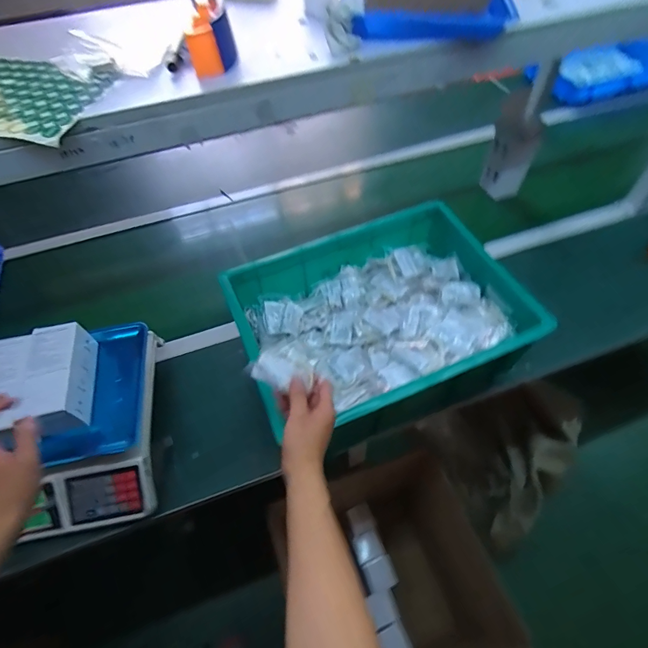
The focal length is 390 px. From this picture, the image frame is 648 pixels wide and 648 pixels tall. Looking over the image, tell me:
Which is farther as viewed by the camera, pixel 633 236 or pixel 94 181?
pixel 94 181

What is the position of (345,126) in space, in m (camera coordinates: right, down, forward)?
(0.078, -0.726, 1.436)

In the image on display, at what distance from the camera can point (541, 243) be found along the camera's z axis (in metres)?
1.000

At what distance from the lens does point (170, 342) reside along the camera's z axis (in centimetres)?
85.8

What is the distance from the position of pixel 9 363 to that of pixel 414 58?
0.800 meters

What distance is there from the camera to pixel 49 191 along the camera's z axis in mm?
1222

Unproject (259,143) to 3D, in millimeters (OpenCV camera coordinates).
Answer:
(-229, -643, 1392)

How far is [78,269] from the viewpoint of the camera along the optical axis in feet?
3.683

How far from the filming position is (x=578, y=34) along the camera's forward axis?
25.56 inches

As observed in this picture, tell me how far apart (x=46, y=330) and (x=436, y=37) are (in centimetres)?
76.8

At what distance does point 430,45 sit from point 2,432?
2.727 ft

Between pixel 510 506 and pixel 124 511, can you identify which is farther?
pixel 510 506

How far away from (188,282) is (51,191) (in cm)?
51.5

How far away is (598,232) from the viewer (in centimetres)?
102.3

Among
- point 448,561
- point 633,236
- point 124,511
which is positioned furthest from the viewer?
point 448,561

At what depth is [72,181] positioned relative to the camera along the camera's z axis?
123.7cm

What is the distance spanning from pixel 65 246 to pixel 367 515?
46.68 inches

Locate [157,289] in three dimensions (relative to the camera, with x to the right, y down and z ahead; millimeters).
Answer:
(-510, -105, 1197)

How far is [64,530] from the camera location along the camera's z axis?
2.057 feet

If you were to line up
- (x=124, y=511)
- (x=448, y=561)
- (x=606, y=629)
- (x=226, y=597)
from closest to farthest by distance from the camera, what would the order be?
1. (x=124, y=511)
2. (x=448, y=561)
3. (x=226, y=597)
4. (x=606, y=629)

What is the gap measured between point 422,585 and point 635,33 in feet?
4.526

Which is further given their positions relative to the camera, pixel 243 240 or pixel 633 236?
pixel 243 240

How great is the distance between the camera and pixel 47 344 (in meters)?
0.666
